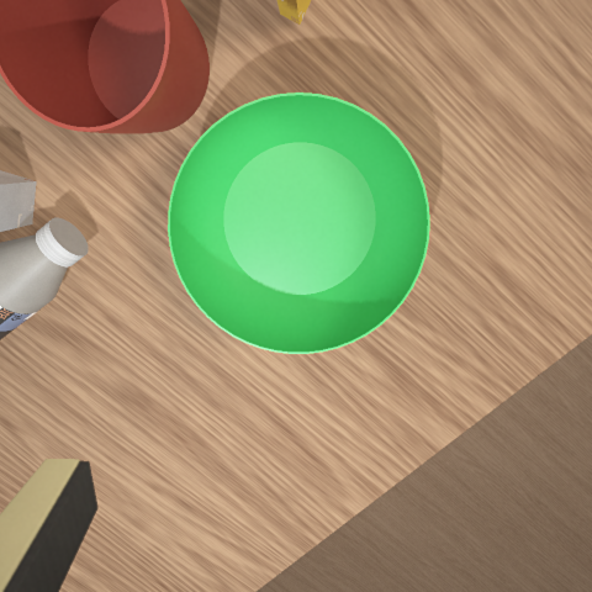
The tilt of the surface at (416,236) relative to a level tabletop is 79 degrees.
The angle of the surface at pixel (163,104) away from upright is 1 degree.
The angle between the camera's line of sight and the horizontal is 72 degrees.
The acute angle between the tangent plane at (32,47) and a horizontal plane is 88 degrees.
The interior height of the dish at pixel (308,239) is 48 mm.
